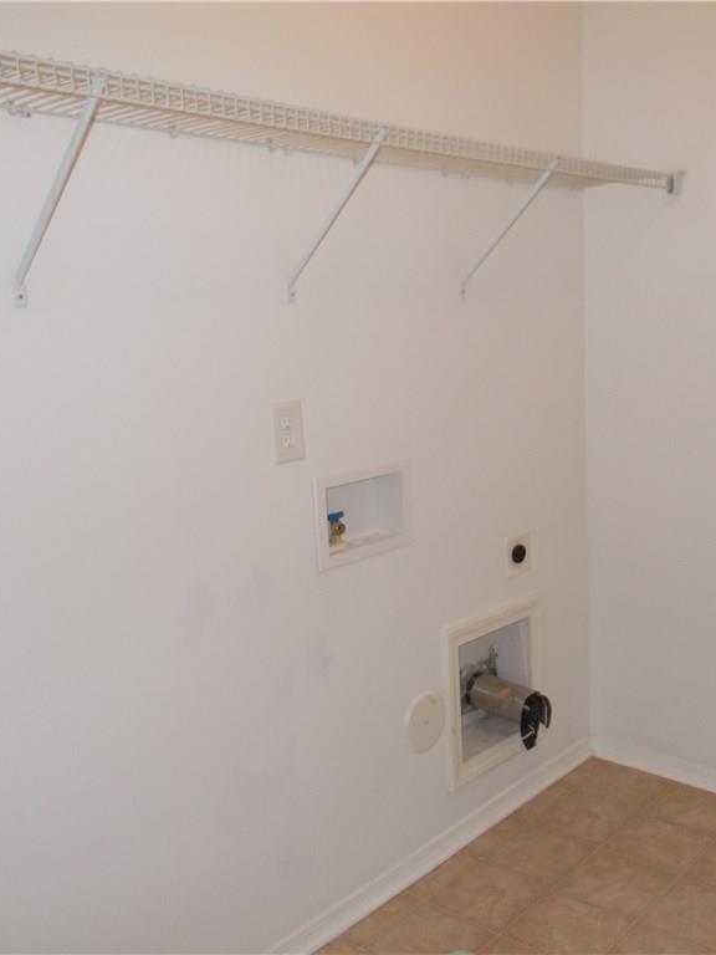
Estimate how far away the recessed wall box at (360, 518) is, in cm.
219.6
